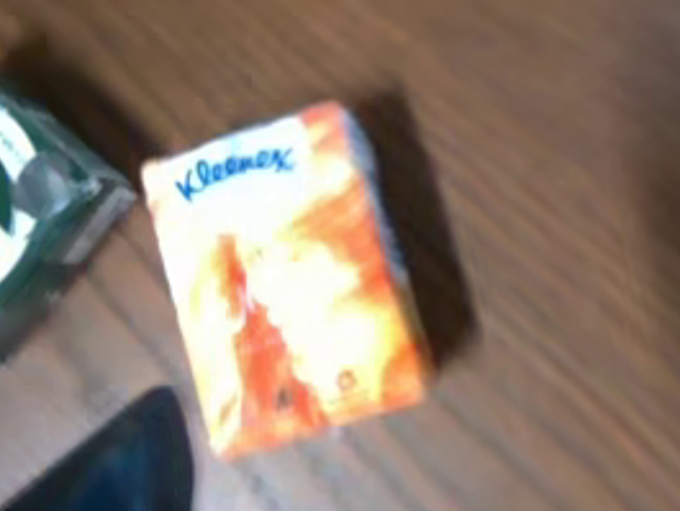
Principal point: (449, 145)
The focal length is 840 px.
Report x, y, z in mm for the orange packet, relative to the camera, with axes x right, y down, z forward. (-40, 23, 194)
